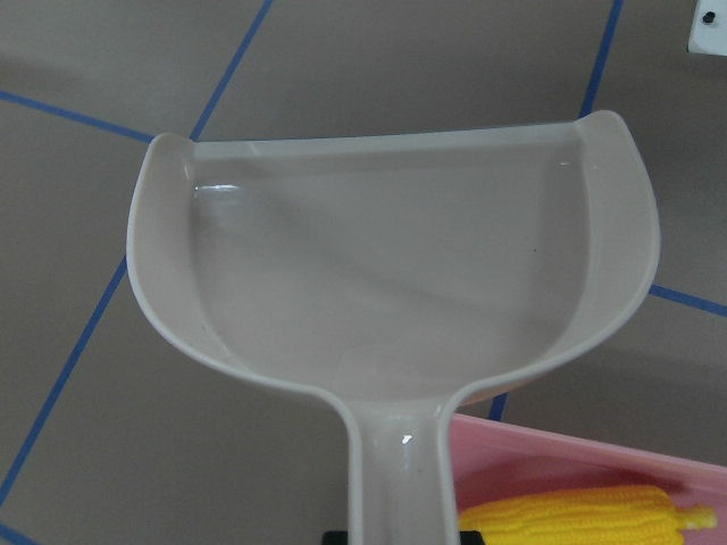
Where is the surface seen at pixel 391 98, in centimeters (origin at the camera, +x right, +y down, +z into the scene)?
(2.9, -18.7, 55.8)

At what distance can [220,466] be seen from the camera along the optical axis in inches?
17.77

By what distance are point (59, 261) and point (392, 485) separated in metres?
0.49

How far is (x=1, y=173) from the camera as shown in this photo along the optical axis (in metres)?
0.57

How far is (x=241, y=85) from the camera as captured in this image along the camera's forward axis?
58.2 centimetres

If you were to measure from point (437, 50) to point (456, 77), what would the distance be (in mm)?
41

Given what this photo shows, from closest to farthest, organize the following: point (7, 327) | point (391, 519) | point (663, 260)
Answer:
point (391, 519)
point (663, 260)
point (7, 327)

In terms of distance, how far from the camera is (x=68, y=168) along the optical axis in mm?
567

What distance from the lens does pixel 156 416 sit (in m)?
0.47

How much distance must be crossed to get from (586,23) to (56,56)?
60.6 cm

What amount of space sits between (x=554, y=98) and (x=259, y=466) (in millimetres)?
453

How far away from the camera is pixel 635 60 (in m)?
0.54

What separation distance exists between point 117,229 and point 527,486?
1.483ft

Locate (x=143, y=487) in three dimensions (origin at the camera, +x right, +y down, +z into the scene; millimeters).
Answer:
(-188, 181, 451)

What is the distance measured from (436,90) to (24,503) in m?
0.55

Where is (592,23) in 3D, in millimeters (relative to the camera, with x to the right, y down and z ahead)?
(244, -270, 564)

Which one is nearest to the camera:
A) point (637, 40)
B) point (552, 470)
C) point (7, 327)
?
point (552, 470)

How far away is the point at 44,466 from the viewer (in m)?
0.47

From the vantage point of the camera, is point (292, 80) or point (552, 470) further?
point (292, 80)

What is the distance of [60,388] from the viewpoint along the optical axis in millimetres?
487

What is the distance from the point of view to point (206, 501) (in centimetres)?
44.3

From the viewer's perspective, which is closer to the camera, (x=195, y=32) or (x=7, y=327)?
(x=7, y=327)

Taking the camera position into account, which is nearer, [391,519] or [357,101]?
[391,519]
